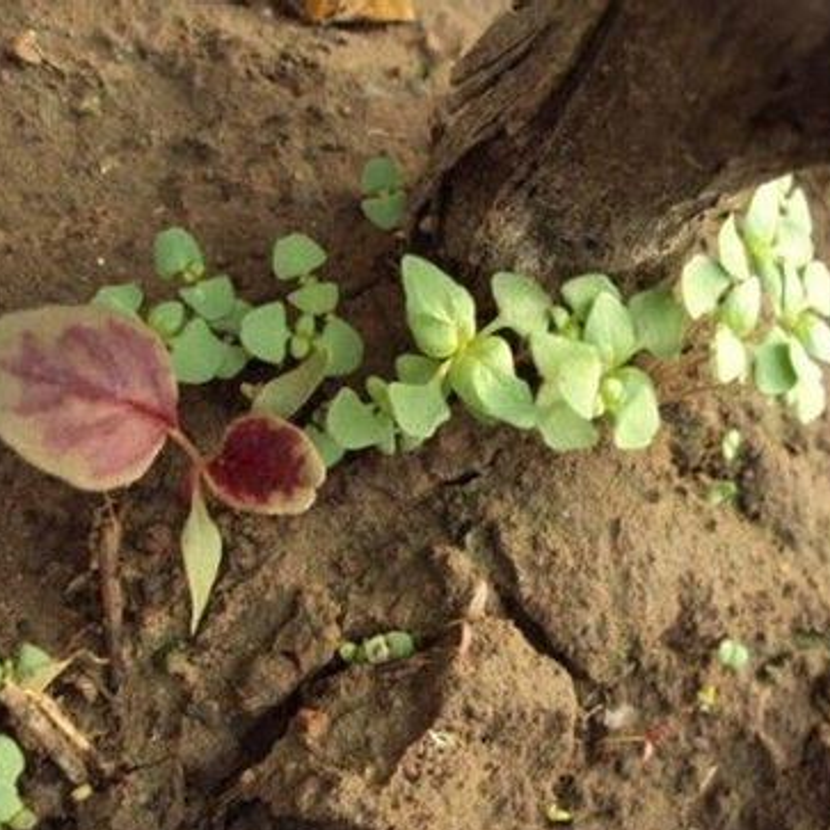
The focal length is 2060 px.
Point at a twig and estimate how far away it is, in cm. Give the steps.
Pixel: (113, 588)
Edges: (106, 501), (120, 684)
Size in pixels = √((120 - 106)² + (684 - 501)²) = 184 px
Actual size ≈ 3.8 cm
Distance from the camera = focal length × actual size / size in pixels = 2060 × 3.8 / 184 = 42.5 cm
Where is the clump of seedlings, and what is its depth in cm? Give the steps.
Pixel: (378, 648)
Edges: (339, 655), (415, 643)
Size in pixels = √((415 - 339)² + (655 - 643)²) = 77 px
Actual size ≈ 1.6 cm
Distance from the camera = focal length × actual size / size in pixels = 2060 × 1.6 / 77 = 42.8 cm
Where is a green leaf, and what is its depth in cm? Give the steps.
Pixel: (200, 556)
Edges: (195, 634), (200, 483)
Size in pixels = √((200 - 195)² + (634 - 483)²) = 151 px
Actual size ≈ 3.1 cm
Distance from the camera = focal length × actual size / size in pixels = 2060 × 3.1 / 151 = 42.3 cm
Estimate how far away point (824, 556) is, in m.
0.474
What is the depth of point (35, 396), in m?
0.403
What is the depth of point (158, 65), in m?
0.470
